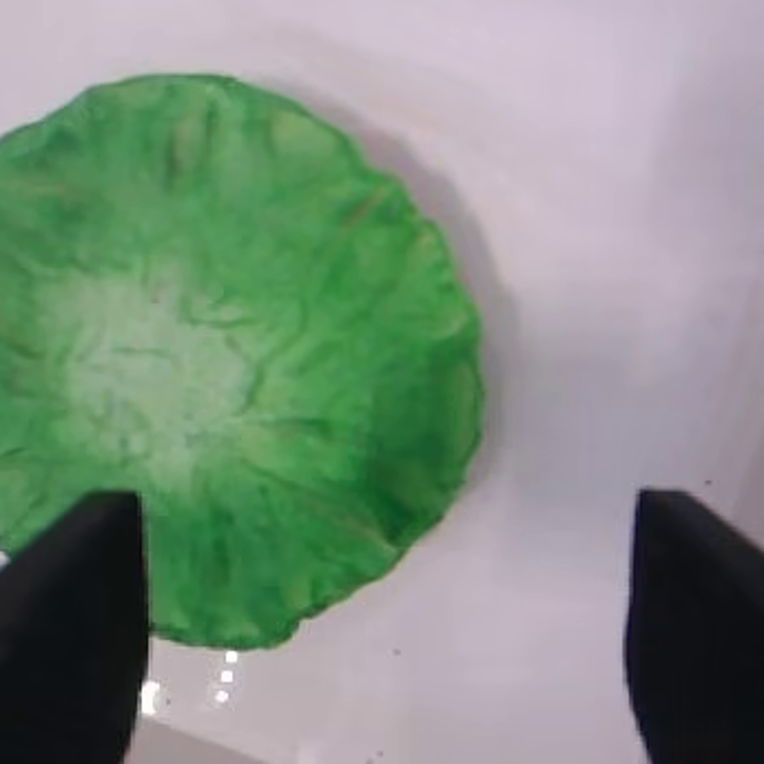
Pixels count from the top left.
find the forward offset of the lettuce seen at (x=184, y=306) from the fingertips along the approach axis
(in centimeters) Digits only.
10.5
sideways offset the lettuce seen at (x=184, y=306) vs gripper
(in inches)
left: 1.6
